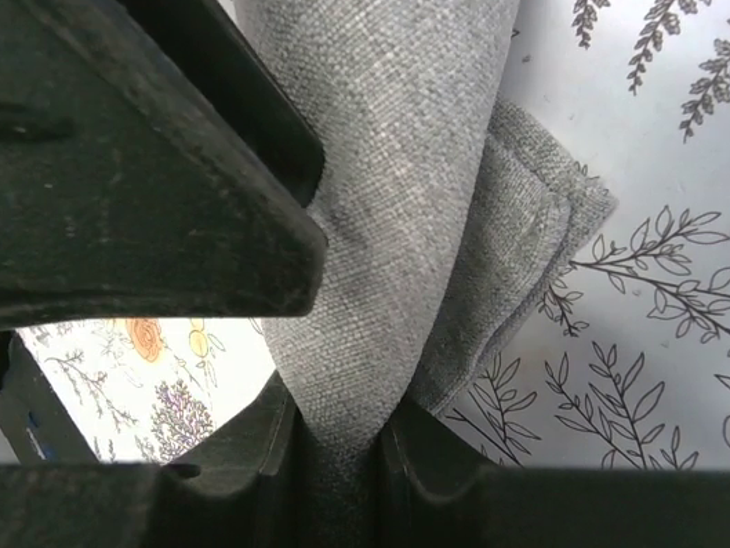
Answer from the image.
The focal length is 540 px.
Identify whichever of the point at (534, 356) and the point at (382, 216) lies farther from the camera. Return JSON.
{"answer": "point at (534, 356)"}
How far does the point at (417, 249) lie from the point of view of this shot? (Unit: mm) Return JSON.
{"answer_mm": 90}
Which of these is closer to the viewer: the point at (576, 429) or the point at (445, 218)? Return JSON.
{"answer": "point at (445, 218)"}
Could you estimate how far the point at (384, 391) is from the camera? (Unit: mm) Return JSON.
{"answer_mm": 94}
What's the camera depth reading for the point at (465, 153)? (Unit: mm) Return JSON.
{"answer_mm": 93}
